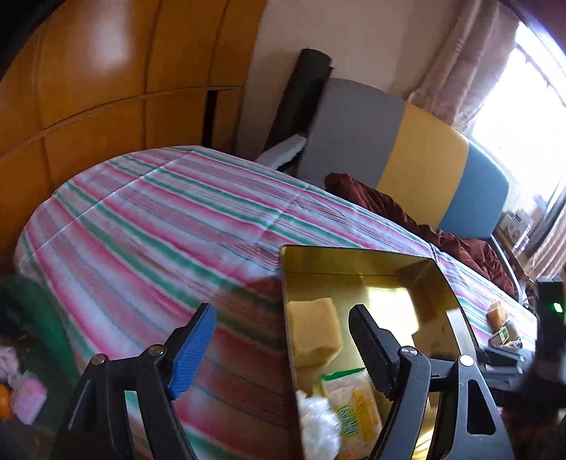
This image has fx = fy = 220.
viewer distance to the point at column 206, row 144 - 38.8 inches
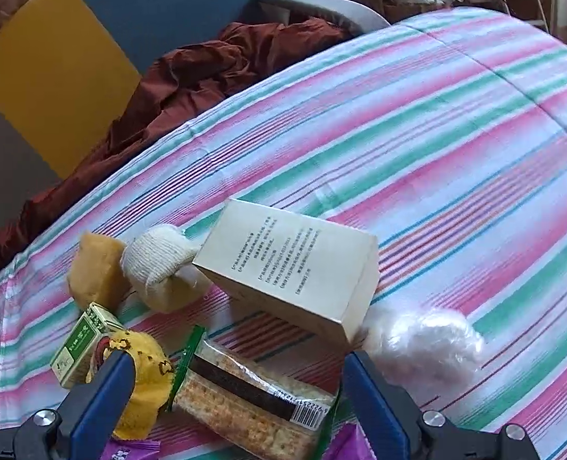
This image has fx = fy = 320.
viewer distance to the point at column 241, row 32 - 20.3 inches
